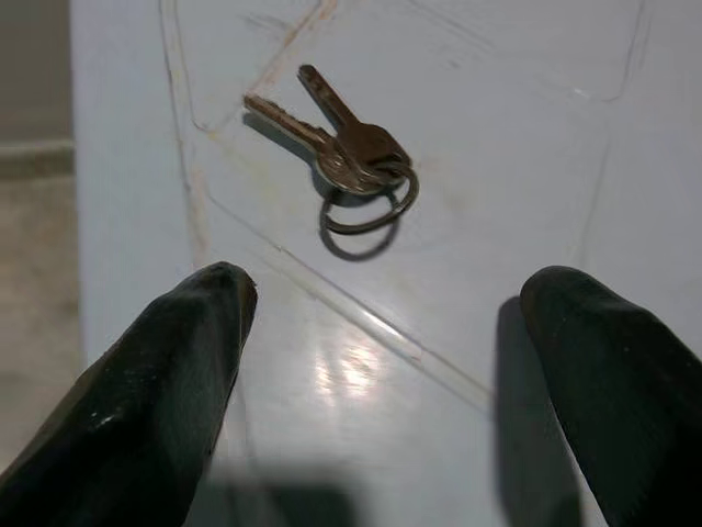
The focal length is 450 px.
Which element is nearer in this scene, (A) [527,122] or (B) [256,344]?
(B) [256,344]

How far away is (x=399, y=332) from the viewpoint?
0.344ft

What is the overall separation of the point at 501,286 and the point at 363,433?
50mm

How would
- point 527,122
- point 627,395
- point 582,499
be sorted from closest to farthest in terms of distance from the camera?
point 627,395 → point 582,499 → point 527,122

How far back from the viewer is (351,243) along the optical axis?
11.3 cm

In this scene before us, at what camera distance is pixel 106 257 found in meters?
0.10

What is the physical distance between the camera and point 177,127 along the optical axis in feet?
0.40

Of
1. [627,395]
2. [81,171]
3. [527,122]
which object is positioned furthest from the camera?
[527,122]

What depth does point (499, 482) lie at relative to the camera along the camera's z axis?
0.311 feet

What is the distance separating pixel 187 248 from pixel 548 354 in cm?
8.6

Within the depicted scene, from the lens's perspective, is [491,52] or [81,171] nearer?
[81,171]

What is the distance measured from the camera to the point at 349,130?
0.399ft

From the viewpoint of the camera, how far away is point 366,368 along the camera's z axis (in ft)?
0.33

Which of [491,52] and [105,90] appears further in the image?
[491,52]

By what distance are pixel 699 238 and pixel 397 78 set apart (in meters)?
0.10

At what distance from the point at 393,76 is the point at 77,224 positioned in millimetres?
100

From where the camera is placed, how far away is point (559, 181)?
0.13 m

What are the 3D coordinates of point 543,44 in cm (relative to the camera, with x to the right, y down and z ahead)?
(6.8, -7.6, 15.7)

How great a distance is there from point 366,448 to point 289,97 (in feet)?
0.32

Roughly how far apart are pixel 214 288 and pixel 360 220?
0.04 m

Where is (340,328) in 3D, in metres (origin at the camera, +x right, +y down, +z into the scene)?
(-0.003, 0.017, 0.104)

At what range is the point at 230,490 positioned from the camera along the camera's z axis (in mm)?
88

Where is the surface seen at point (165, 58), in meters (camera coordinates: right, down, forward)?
(-0.056, -0.059, 0.131)
